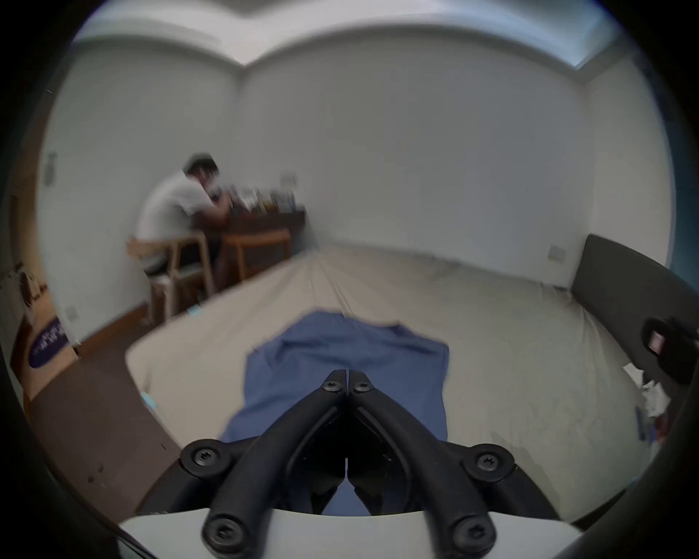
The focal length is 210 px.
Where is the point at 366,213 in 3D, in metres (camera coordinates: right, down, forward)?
(0.121, -0.482, 1.435)

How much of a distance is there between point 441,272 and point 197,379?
3.825ft

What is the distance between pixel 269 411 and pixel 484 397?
1.523ft

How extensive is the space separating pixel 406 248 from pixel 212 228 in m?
1.319

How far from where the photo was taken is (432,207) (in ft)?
4.136

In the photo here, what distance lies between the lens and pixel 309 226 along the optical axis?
163.2 centimetres

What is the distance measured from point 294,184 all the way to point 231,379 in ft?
5.063

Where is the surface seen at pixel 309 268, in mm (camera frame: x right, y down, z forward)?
(-195, -59, 996)

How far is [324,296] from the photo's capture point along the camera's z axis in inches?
29.91

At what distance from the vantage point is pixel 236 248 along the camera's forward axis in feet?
3.477

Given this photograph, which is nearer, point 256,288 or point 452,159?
point 256,288

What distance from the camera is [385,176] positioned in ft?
4.239

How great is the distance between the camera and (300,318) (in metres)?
0.607

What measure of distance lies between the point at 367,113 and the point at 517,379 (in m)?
1.671

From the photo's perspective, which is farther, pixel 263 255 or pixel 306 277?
pixel 263 255

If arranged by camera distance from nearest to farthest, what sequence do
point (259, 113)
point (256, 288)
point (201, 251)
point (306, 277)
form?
point (256, 288) < point (306, 277) < point (201, 251) < point (259, 113)

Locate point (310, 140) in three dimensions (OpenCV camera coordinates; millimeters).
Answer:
(-305, -1090, 1355)

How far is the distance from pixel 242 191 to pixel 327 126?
33.92 inches

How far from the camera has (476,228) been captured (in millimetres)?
1199

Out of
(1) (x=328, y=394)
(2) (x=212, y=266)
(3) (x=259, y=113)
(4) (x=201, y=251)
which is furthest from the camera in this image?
(3) (x=259, y=113)

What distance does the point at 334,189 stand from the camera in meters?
1.448

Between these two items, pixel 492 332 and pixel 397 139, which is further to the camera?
pixel 397 139

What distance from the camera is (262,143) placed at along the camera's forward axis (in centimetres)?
148.3
